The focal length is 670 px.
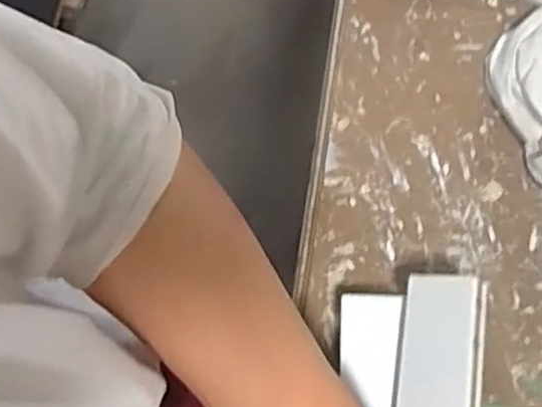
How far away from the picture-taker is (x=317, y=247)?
1.431ft

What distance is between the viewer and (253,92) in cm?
156.7

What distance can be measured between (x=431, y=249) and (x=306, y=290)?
0.083 meters

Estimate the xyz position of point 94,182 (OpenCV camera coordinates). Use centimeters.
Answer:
(-6.8, -0.9, 27.0)

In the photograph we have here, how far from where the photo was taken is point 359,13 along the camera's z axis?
48.0 cm

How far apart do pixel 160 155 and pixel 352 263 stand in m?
0.187

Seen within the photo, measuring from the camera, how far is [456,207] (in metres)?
0.434

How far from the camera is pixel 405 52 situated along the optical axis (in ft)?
1.538

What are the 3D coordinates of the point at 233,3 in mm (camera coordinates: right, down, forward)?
(-91, -488, 1605)

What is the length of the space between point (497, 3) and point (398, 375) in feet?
0.901

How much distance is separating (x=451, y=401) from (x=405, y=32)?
0.254m

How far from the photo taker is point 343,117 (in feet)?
1.503

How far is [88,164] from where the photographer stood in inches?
10.53

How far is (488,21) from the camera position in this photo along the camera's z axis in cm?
47.0

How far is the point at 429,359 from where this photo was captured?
36.3 centimetres

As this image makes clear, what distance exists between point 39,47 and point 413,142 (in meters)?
0.269

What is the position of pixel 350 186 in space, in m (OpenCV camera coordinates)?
(0.053, -0.012, 0.444)
